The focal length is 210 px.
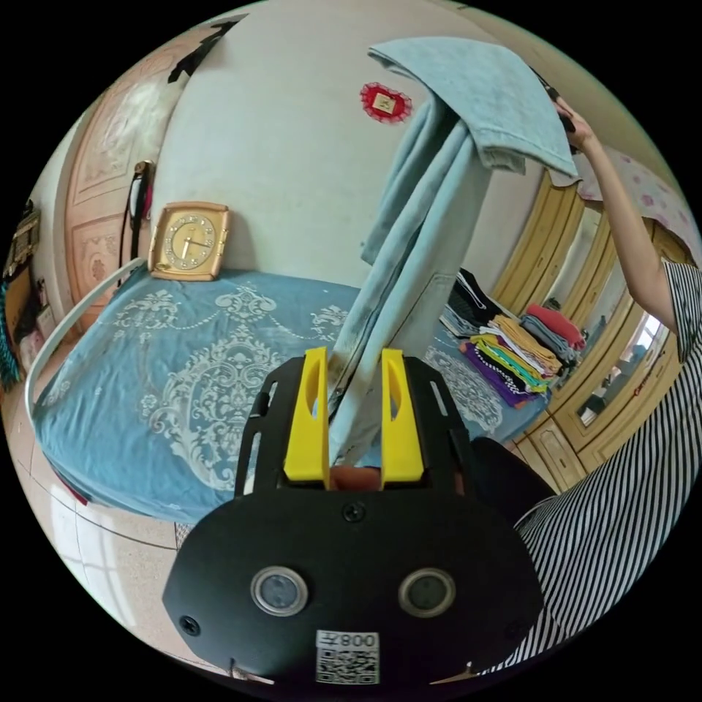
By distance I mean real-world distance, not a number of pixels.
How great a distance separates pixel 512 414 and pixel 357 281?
4.233 ft

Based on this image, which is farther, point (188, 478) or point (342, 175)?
point (342, 175)

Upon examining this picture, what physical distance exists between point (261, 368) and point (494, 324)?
1178mm

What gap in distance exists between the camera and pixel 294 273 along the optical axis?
48.86 inches

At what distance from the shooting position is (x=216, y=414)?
0.442m

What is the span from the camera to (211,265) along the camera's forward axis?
0.885 m

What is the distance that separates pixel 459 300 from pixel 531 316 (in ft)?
1.875

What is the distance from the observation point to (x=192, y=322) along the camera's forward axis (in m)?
0.654

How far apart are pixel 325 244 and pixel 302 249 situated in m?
0.146

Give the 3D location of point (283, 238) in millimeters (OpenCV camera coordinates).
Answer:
(-425, -713, 1072)

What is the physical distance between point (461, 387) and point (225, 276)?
136.1cm

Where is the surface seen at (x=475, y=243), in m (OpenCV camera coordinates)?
(1.062, -1.003, 1.451)

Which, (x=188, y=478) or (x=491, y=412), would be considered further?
(x=491, y=412)

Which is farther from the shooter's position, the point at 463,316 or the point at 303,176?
the point at 463,316

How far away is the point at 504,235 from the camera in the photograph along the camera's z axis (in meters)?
1.458

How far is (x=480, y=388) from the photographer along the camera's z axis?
92.1 cm

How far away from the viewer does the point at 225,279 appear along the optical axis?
0.957m

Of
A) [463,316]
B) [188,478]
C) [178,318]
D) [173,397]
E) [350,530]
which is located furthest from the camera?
[463,316]

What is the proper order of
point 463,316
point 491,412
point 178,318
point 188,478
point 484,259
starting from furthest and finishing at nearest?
point 484,259 → point 463,316 → point 491,412 → point 178,318 → point 188,478

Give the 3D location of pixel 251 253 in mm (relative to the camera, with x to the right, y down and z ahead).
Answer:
(-626, -634, 1065)

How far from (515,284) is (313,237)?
1912 millimetres

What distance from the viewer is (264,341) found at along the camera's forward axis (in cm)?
71.7

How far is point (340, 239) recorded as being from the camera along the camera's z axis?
1.180 m
